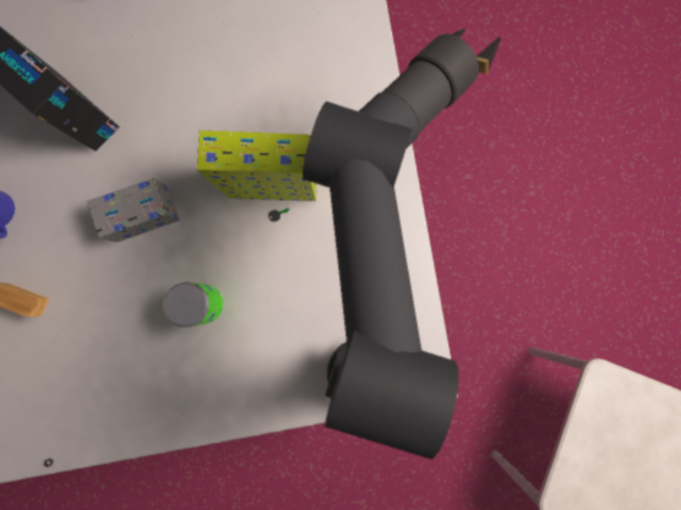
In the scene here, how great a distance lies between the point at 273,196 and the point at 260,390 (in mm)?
356

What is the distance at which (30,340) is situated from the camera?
0.961m

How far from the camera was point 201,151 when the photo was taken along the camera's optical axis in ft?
2.522

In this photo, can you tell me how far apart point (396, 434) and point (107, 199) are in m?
0.701

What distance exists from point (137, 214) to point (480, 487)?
4.821 feet

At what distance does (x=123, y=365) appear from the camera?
95.5 centimetres

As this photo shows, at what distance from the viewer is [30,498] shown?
5.776 ft

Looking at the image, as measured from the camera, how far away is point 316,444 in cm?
176.6

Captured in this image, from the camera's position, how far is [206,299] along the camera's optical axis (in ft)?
2.809

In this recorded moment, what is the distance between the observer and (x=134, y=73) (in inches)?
39.53

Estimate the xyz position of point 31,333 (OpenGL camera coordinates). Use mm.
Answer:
(-554, -141, -962)

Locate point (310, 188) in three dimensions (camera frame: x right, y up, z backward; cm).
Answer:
(-5.0, 11.2, -87.0)

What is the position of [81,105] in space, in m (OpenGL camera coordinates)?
(-0.423, 0.245, -0.866)

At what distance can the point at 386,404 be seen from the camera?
42.0 cm

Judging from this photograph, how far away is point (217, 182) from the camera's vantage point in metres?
0.848
